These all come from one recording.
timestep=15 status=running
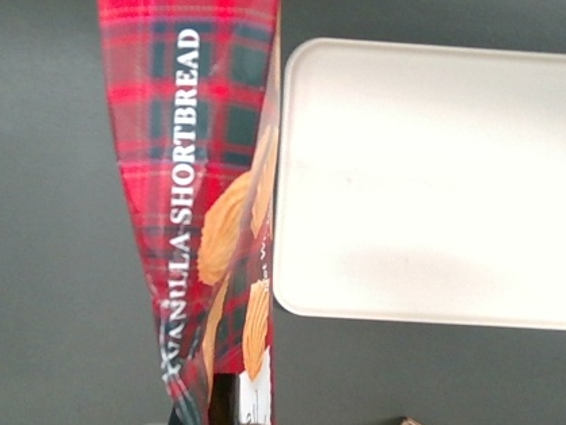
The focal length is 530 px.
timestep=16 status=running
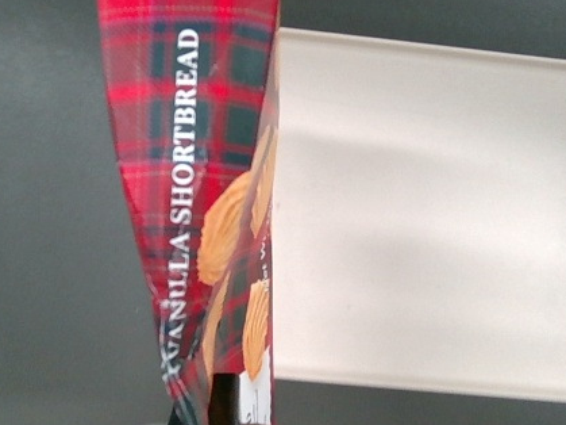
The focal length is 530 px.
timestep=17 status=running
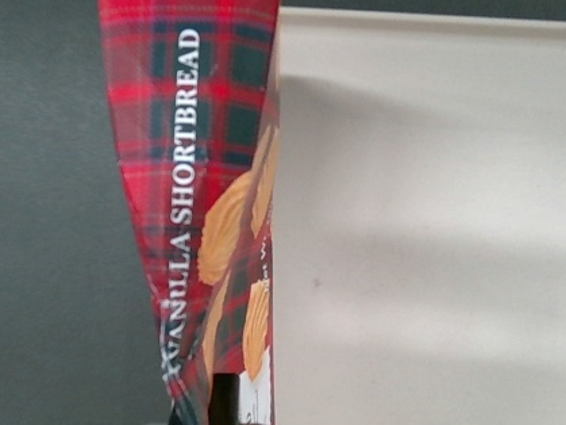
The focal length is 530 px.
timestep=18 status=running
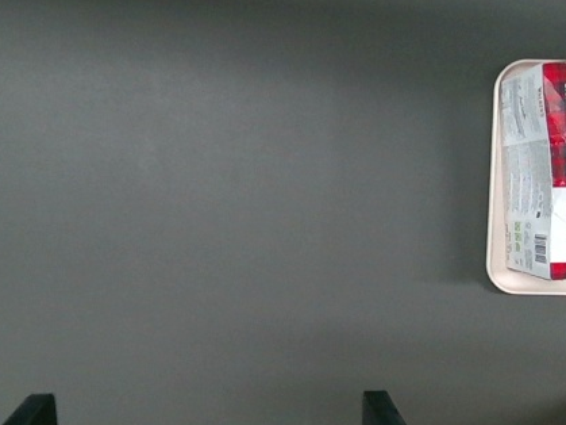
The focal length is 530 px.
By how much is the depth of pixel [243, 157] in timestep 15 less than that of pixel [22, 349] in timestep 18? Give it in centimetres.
49.3

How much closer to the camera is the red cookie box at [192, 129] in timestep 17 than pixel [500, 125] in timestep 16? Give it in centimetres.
30.1

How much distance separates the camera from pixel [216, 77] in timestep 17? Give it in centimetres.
11.3

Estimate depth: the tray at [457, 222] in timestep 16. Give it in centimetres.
42.1

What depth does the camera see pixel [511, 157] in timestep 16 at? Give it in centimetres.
41.8

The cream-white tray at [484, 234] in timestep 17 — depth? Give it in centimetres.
26.5

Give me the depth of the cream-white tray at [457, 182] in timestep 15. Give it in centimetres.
52.6

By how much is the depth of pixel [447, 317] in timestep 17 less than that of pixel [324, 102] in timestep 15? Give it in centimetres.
23.9

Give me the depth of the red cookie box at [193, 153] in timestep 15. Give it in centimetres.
11.0

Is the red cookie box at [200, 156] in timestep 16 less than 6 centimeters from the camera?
no

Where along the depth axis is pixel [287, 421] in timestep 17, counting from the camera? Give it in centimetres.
26.9

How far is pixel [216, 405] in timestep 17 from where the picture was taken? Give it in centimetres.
13.3

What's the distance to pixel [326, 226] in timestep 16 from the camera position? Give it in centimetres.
41.3

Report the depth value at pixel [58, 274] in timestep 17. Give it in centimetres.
26.3

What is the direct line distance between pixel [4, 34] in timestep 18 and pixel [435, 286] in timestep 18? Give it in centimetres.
58.6

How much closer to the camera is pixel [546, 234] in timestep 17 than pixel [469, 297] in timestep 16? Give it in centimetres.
16.4

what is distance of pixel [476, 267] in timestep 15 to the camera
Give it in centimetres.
53.8

